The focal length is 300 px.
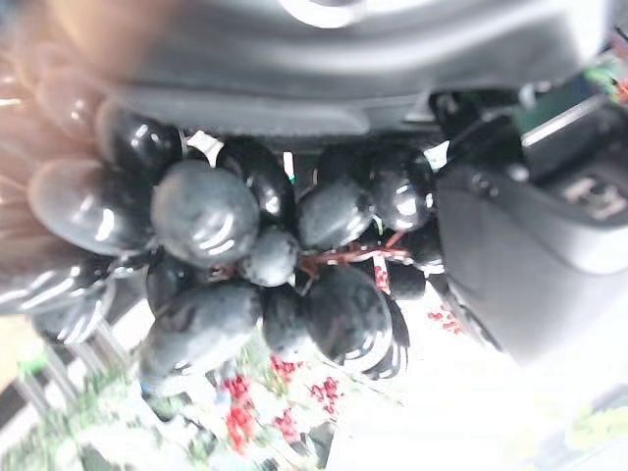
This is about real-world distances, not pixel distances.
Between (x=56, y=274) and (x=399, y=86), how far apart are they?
0.286ft

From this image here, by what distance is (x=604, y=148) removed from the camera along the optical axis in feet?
0.171

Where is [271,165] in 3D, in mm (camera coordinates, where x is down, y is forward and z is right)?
(-22, 83, -16)

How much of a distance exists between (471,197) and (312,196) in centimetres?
4.2

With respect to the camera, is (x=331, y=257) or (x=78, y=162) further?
(x=331, y=257)

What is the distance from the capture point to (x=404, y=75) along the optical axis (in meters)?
0.050

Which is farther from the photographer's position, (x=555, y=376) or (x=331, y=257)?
(x=331, y=257)

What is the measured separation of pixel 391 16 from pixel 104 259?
8.3 cm

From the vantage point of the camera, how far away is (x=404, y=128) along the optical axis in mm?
69

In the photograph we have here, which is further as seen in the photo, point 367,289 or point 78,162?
point 367,289

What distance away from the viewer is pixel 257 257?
0.082 metres

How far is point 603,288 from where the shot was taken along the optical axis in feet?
0.173

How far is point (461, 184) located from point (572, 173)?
19 millimetres

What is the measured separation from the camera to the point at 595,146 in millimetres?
52

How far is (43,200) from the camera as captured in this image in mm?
63

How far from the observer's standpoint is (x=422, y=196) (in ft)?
0.260

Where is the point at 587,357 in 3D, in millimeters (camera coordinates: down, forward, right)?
(23, 61, 52)

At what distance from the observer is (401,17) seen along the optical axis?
0.132 feet

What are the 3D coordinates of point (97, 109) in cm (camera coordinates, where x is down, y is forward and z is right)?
(-2.7, 6.0, -4.6)

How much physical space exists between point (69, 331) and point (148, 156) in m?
0.056

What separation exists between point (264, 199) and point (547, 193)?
64 mm
